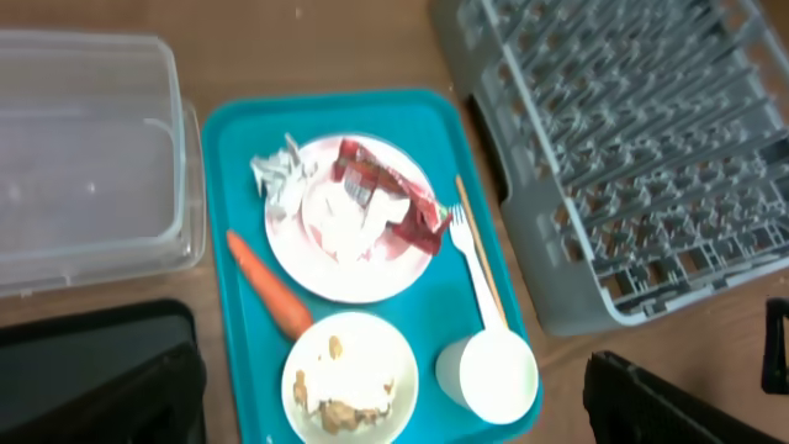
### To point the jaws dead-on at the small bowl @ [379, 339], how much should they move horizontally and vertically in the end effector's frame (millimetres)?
16 mm to the left, 200 mm down

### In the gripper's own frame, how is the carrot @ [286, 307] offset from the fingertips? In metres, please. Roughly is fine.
0.10 m to the left, 0.16 m down, 0.23 m forward

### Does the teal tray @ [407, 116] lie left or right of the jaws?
Right

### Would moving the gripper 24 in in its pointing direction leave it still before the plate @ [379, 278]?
No

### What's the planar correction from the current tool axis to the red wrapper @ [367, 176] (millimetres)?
27 mm to the left, 62 mm down

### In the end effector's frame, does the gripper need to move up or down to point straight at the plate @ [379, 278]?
Down

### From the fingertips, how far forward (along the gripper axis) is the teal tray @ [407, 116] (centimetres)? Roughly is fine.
44 cm

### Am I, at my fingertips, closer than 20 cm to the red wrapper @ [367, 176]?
No

